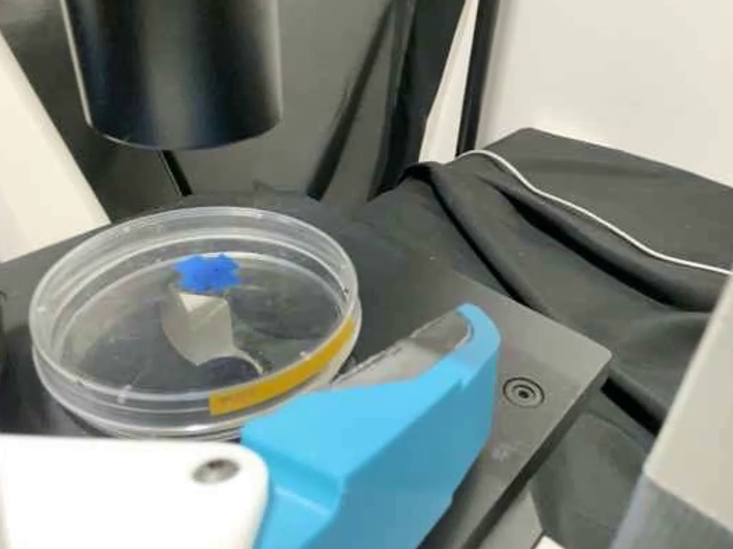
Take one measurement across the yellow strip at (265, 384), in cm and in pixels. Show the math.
Real size ≈ 4.6 cm
Opposite edges: (211, 415), (348, 338)
Size in the image = √((348 − 211)² + (415 − 338)²) = 157 px
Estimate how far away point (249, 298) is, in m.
0.204
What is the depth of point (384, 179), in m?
1.101
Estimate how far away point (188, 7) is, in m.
0.122
